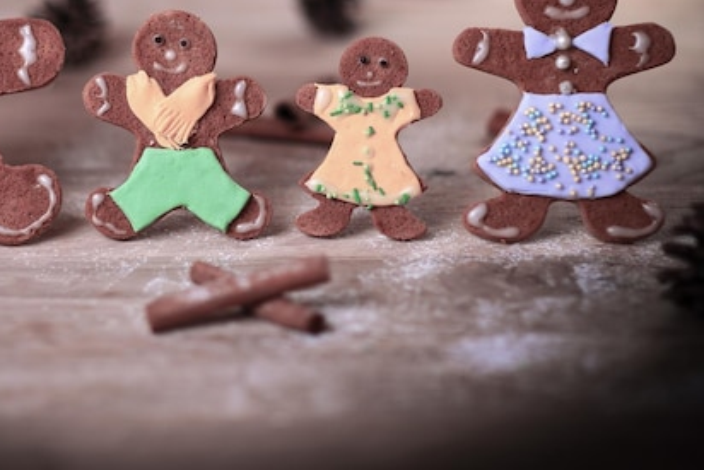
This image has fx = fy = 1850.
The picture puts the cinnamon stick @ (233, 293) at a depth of 71 cm.
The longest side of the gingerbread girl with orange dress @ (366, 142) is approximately 8 cm.
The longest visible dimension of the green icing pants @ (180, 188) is 6 cm.
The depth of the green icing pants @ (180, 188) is 79 cm.
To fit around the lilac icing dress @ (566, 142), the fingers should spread 7 cm.
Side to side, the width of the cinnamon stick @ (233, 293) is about 1 cm.
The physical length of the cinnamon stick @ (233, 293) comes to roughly 7 cm.
